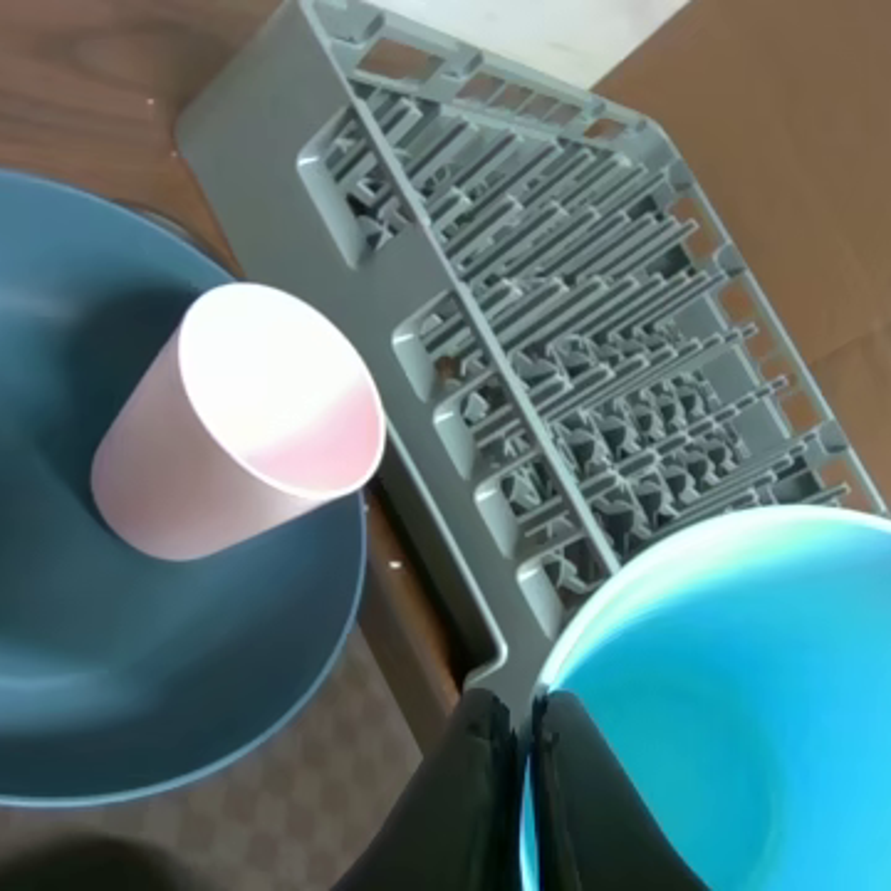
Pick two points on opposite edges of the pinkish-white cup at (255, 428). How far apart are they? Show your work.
True size ~ 9.8 cm
Edges: (169, 557), (327, 321)
Size in pixels = sqrt((327 - 169)**2 + (557 - 321)**2) = 284 px
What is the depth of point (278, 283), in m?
0.39
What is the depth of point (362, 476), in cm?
26.0
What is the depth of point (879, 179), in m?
0.83
